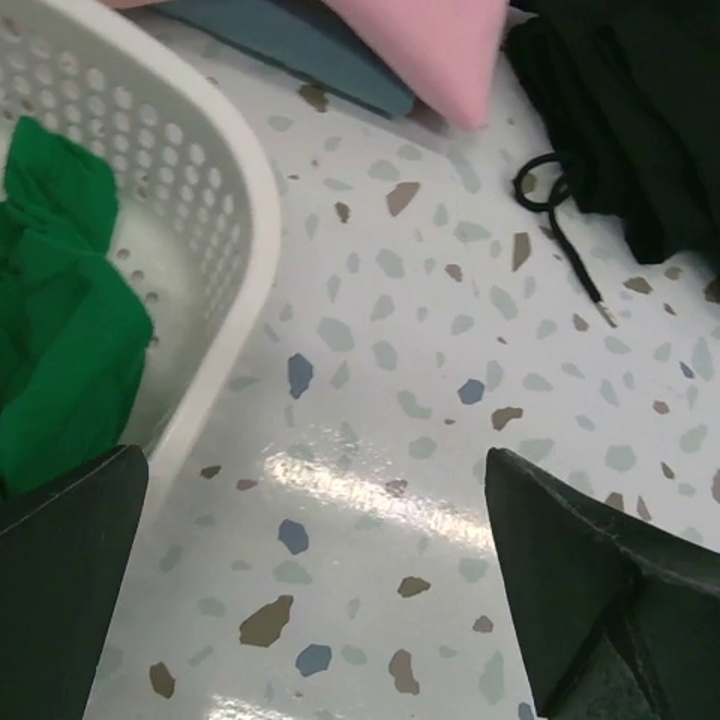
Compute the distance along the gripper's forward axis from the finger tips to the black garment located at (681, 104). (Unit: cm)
Around 23.5 centimetres.

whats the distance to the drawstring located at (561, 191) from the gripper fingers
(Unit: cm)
Around 26.9 centimetres.

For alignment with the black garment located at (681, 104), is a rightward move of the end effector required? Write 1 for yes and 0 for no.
1

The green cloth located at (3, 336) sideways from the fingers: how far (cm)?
12.5 centimetres left.

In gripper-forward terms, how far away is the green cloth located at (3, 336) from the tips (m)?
Around 0.080 metres.

